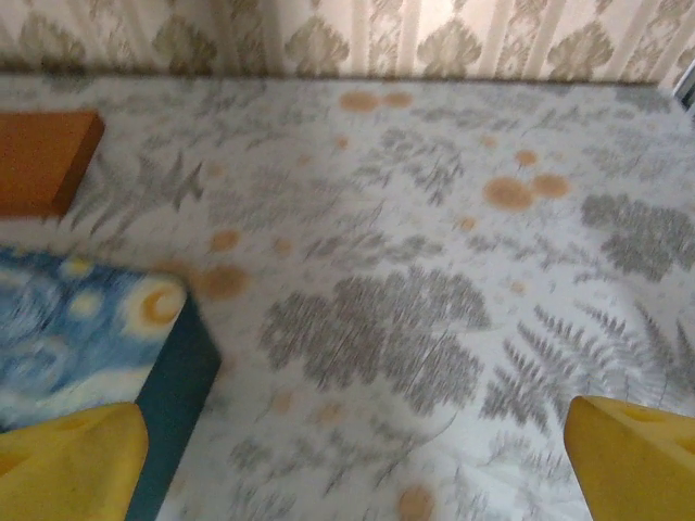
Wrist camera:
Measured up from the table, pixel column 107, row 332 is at 0.075 meters.
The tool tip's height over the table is 0.159 meters.
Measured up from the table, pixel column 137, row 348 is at 0.075 meters.
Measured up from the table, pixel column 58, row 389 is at 0.075 meters.
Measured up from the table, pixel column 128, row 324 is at 0.075 meters.
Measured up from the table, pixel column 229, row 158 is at 0.000 meters.
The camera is 0.255 meters above the table.
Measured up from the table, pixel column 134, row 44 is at 0.028 meters.
